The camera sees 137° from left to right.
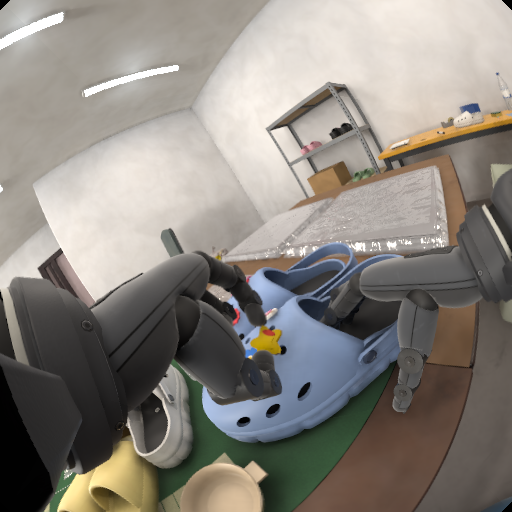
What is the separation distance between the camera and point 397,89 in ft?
3.94

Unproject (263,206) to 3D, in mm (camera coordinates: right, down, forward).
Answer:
(125, -826, 3505)

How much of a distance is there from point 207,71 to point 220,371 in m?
3.52

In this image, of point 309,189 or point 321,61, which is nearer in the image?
point 321,61

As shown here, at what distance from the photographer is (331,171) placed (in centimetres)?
191.4

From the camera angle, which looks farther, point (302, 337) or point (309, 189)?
point (309, 189)

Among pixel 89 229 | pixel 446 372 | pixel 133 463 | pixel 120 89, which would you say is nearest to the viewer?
pixel 446 372

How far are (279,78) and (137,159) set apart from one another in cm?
220.9

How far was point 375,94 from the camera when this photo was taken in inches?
54.22

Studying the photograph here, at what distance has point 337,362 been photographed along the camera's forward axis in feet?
0.53

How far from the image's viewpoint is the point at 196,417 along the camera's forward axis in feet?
0.85

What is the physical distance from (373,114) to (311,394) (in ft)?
7.54

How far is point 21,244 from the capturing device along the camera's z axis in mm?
2378

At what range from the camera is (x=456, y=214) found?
11.95 inches

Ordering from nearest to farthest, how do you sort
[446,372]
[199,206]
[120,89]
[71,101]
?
[446,372] < [71,101] < [120,89] < [199,206]

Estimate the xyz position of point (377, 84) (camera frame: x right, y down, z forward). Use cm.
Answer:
(112.1, -158.2, 129.4)

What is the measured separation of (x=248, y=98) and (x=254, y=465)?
10.394 feet

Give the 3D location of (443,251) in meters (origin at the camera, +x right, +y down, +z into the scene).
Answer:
(0.123, -0.003, 0.102)

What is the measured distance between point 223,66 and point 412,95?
95.46 inches

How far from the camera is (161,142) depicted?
2767 mm

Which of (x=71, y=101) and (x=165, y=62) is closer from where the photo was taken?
(x=71, y=101)

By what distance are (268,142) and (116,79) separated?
2.09m

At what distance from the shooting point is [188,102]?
2.84m
